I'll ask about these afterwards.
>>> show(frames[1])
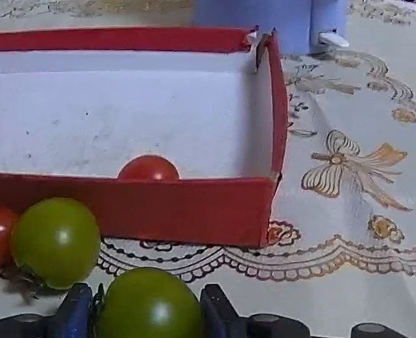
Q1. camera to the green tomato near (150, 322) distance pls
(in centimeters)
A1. 11.9

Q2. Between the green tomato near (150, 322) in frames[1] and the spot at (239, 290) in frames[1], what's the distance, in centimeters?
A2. 6.7

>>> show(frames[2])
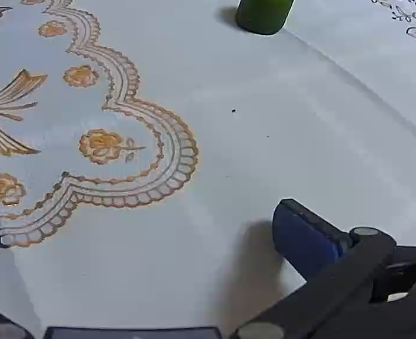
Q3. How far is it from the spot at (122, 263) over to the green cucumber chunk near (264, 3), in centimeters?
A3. 18.3

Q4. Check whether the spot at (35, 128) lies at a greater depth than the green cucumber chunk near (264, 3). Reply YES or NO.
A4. NO

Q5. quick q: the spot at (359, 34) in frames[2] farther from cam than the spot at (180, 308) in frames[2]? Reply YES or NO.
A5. YES

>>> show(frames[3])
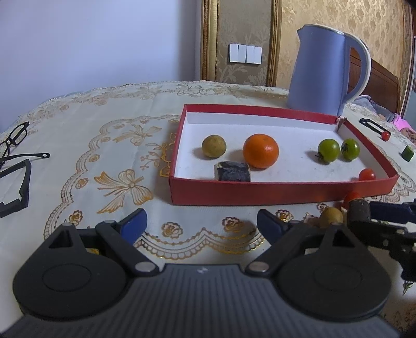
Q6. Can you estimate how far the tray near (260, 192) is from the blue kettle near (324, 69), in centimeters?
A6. 35.1

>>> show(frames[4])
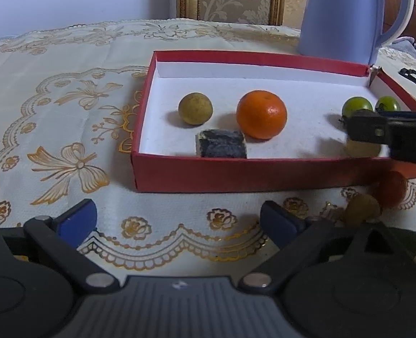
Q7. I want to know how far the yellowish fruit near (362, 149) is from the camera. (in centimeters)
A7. 19.8

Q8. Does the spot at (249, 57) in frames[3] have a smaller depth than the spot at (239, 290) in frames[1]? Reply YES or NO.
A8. NO

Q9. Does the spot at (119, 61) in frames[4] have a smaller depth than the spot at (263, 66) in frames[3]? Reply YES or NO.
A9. YES

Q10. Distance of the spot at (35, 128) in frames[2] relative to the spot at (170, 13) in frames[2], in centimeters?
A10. 13.2

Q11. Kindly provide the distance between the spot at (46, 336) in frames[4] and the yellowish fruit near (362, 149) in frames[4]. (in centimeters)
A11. 23.0

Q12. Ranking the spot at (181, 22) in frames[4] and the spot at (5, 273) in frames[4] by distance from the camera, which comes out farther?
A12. spot at (181, 22) in frames[4]

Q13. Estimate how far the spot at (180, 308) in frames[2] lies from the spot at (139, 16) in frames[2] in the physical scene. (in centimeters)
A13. 19.3

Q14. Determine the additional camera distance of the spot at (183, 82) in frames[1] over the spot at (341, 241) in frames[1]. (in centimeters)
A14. 12.8

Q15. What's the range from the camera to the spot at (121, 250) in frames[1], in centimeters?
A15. 19.7

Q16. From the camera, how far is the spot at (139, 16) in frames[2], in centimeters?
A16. 26.5

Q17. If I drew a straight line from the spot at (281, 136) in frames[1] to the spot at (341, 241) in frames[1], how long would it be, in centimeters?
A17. 5.3

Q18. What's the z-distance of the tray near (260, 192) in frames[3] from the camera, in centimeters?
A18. 16.2

